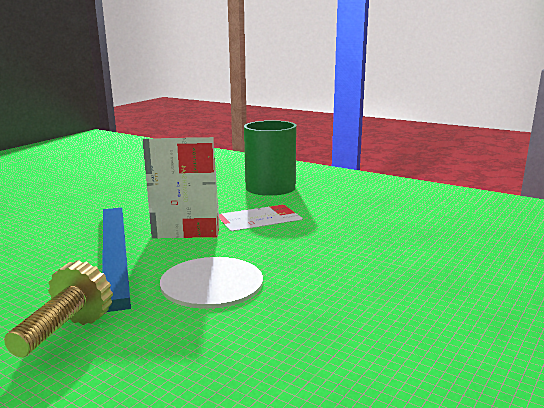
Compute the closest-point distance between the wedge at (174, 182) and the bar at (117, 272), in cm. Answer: 2.7
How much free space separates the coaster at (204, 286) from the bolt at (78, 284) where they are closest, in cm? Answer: 5.0
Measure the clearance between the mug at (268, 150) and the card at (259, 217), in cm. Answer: 3.8
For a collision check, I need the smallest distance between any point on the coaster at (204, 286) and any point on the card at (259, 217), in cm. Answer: 7.5
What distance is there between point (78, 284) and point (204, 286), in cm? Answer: 10.7
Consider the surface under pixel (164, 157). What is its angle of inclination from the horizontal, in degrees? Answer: 90
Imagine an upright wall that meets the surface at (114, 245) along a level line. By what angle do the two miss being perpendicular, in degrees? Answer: 0
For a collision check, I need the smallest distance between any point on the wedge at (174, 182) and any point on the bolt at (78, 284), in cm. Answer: 15.5
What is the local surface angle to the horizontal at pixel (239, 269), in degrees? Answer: 0
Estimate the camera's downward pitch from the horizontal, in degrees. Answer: 19
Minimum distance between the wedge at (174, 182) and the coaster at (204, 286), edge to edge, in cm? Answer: 5.8
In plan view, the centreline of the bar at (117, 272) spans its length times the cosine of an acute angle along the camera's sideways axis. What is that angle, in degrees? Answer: 74
